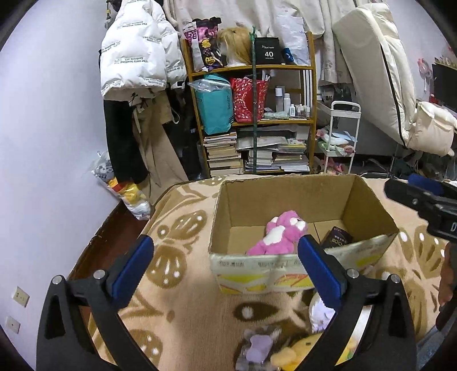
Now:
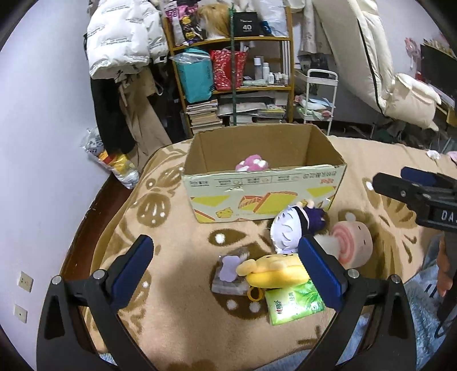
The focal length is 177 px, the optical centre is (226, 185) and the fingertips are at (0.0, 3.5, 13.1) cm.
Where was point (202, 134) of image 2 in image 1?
[230, 186]
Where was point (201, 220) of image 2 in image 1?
[226, 292]
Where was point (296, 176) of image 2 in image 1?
[349, 252]
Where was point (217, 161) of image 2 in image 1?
[244, 217]
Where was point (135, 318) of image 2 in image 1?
out of view
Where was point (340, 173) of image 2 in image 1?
[390, 240]
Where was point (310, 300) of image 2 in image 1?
out of view
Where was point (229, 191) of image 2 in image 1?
[268, 271]
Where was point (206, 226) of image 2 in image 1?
[232, 298]
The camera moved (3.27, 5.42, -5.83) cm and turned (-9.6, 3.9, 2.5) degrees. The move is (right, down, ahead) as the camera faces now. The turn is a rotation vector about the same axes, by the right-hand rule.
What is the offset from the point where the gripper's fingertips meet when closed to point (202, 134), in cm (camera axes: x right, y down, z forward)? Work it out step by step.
Same point in image 1: (230, 186)
Lens distortion: too large to triangulate
Estimated depth ≈ 33.6 cm
Right of the camera ≈ -4.6 cm
Down from the camera ≈ -10.1 cm
From the fingertips = (right, down, depth) − fingertips = (-4.6, -10.1, 33.6) − (0.0, 3.5, 13.1) = (-4.6, -13.6, 20.5) cm
Is that point where the fingertips would close? no
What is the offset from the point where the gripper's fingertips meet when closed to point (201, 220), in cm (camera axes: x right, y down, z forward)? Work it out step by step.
Same point in image 1: (226, 292)
Lens distortion: too large to triangulate
Estimated depth ≈ 29.9 cm
Right of the camera = (x − centre x) × depth / focal length = (201 − 226) × 29.9 / 177 = -4.2 cm
Down from the camera = (y − centre y) × depth / focal length = (220 − 185) × 29.9 / 177 = 5.9 cm
From the fingertips = (right, down, depth) − fingertips = (-4.2, 5.9, 29.9) − (0.0, 3.5, 13.1) = (-4.2, 2.4, 16.8) cm
Is that point where the fingertips would close? no
